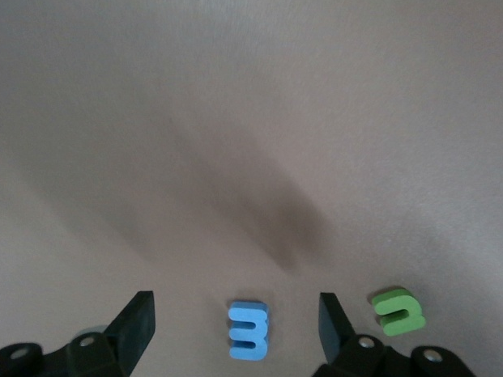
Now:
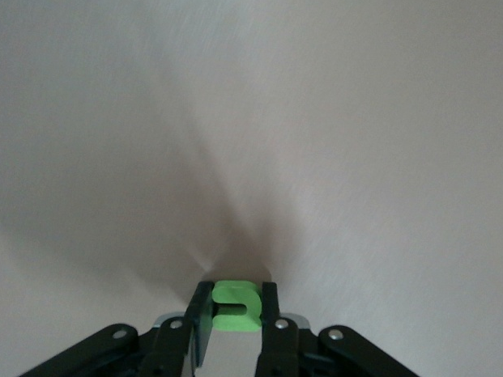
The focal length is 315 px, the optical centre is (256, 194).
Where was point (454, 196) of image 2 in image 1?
out of view
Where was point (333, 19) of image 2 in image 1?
[454, 16]
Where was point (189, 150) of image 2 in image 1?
[350, 168]
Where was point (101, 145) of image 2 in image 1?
[281, 182]
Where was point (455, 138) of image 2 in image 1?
out of view
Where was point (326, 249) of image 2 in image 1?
[494, 221]
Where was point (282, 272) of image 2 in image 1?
[455, 249]
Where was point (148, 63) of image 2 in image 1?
[302, 109]
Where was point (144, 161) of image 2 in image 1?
[316, 186]
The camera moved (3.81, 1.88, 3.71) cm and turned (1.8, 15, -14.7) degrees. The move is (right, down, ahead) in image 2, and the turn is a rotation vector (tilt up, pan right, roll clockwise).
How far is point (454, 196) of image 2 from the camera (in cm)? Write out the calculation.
Match in image 1: out of view, so can't triangulate
Depth by eye: about 15.9 cm
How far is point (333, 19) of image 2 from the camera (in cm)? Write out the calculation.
Match in image 1: (454, 16)
Lens distortion: small
With the camera's turn undone = (454, 16) rotated by (-1.8, -15, 14.7) degrees = (383, 88)
Parallax in y = 88 - 19 = 69 px
Pixels from centre = 88 - 194 = -106 px
Depth = (focal length * move down - pixels from centre * move ahead) / parallax = (315 * 1.88 - (-106) * 3.71) / 69 = (592.2 - (-393.26)) / 69 = 985.46 / 69 = 14.3 cm
